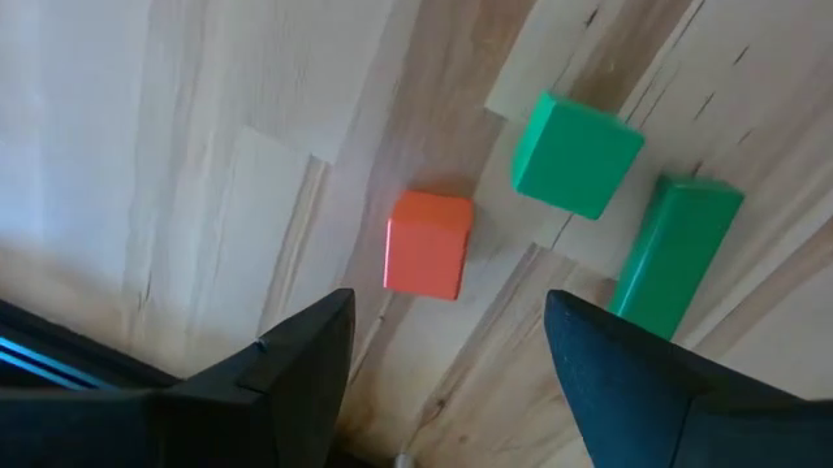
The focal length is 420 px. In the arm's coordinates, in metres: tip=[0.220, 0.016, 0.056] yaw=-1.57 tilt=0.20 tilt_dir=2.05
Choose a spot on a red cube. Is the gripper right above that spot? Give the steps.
Red cube: at (427, 243)
Going straight down, the gripper lands at: (473, 225)
Offset right in the picture: about -0.016 m
Offset up in the picture: about -0.006 m
Picture right, in the arm's axes = (cos(yaw), sin(yaw)) = (cos(-1.57), sin(-1.57)) = (0.001, -1.000)
Picture up, in the arm's axes = (-sin(yaw), cos(yaw)) = (1.000, 0.001)
Move = offset right * picture right + offset up * picture up = -0.016 * (0.001, -1.000) + (-0.006) * (1.000, 0.001) = (-0.006, 0.016) m
Goal = tip + move = (0.220, 0.016) + (-0.006, 0.016) = (0.214, 0.032) m
Length of the move = sqrt((-0.006)^2 + 0.016^2) = 0.017 m
Lined up (within 0.02 m)? 0.017 < 0.02, so yes
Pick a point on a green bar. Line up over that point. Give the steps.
Green bar: at (677, 254)
Going straight down, the gripper lands at: (473, 225)
Offset right in the picture: about 0.076 m
Offset up in the picture: about -0.008 m
Picture right, in the arm's axes = (cos(yaw), sin(yaw)) = (cos(-1.57), sin(-1.57)) = (0.001, -1.000)
Picture up, in the arm's axes = (-sin(yaw), cos(yaw)) = (1.000, 0.001)
Move = offset right * picture right + offset up * picture up = 0.076 * (0.001, -1.000) + (-0.008) * (1.000, 0.001) = (-0.008, -0.076) m
Goal = tip + move = (0.220, 0.016) + (-0.008, -0.076) = (0.212, -0.060) m
Length of the move = sqrt((-0.008)^2 + (-0.076)^2) = 0.076 m
Lined up to begin with (within 0.02 m)? 0.076 >= 0.02, so no
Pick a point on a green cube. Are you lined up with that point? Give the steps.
Green cube: at (574, 154)
Going straight down, the gripper lands at: (473, 225)
Offset right in the picture: about 0.031 m
Offset up in the picture: about 0.032 m
Picture right, in the arm's axes = (cos(yaw), sin(yaw)) = (cos(-1.57), sin(-1.57)) = (0.001, -1.000)
Picture up, in the arm's axes = (-sin(yaw), cos(yaw)) = (1.000, 0.001)
Move = offset right * picture right + offset up * picture up = 0.031 * (0.001, -1.000) + 0.032 * (1.000, 0.001) = (0.032, -0.031) m
Goal = tip + move = (0.220, 0.016) + (0.032, -0.031) = (0.252, -0.015) m
Length of the move = sqrt(0.032^2 + (-0.031)^2) = 0.045 m
Lined up (within 0.02 m)? 0.045 >= 0.02, so no
